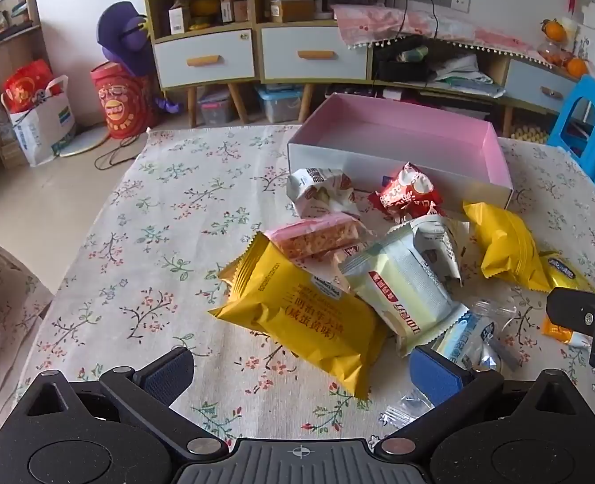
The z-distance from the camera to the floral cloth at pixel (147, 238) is 327 mm.
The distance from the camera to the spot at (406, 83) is 1058 mm.
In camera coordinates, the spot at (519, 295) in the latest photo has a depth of 250 mm.
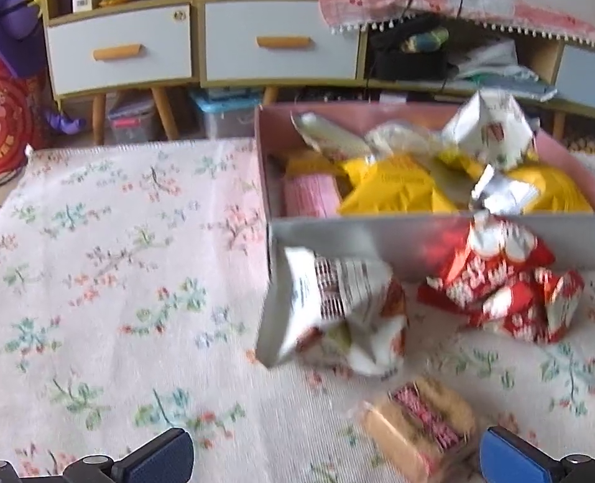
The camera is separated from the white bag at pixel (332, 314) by 191 mm.
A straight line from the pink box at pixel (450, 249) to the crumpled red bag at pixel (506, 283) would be 38 mm long.
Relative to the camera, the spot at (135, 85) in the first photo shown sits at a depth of 1158 mm.
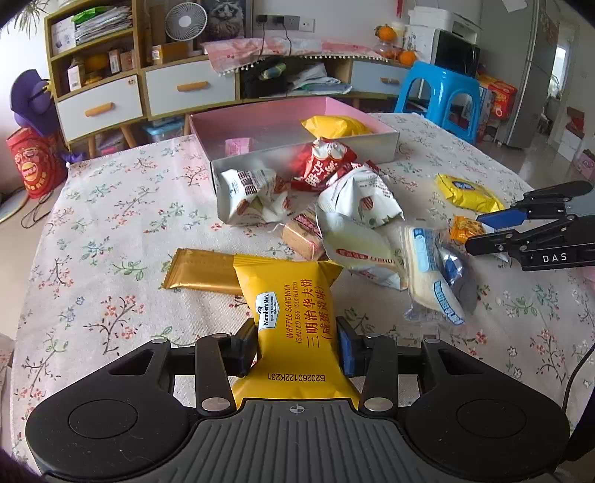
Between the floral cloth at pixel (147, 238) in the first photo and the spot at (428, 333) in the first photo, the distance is 285 mm.
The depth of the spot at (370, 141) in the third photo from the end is 450 mm.
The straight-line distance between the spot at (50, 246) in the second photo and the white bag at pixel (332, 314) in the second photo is 225 mm.
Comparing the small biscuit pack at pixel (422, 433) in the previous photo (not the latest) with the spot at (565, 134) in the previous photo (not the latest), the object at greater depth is the spot at (565, 134) in the previous photo (not the latest).
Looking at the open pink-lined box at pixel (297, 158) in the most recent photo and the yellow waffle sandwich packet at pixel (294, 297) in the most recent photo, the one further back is the open pink-lined box.
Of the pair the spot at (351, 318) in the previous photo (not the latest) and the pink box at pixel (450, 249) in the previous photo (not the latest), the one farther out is the pink box at pixel (450, 249) in the previous photo (not the latest).
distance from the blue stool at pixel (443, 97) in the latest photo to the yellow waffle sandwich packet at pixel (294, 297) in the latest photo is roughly 1235 mm
